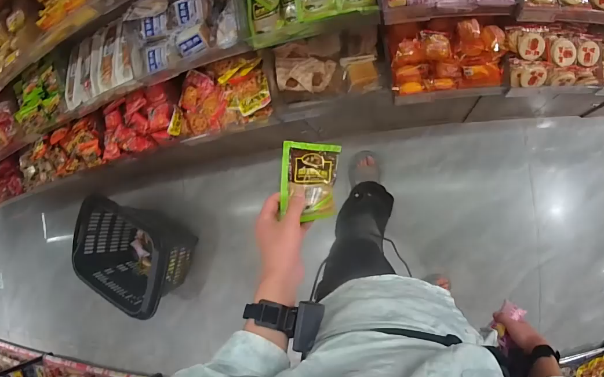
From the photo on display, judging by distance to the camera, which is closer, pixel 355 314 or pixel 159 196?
pixel 355 314

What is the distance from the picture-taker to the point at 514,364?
1.630 feet

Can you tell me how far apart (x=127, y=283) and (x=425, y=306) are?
1390 millimetres

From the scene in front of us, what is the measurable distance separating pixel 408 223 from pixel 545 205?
0.595 meters

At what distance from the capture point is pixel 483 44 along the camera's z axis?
2.248 feet

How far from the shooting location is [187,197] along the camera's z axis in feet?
5.235

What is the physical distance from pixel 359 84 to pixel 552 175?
94.5 centimetres

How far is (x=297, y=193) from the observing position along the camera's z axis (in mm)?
532

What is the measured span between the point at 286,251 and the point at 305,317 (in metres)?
0.093

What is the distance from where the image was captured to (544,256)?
1.186 meters

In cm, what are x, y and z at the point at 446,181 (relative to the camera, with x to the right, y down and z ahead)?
(57.5, -3.5, 134.6)

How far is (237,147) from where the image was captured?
135.8cm

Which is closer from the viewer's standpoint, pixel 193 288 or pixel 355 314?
pixel 355 314

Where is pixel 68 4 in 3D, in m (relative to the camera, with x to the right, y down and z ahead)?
(-0.623, -0.493, 0.690)

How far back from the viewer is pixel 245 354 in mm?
407

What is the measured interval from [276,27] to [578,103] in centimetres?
112.1

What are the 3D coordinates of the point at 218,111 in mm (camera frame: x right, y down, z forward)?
(-227, -210, 934)

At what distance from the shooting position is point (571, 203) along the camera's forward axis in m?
1.172

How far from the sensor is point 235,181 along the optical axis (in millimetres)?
1564

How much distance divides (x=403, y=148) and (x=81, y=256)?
1.490 meters
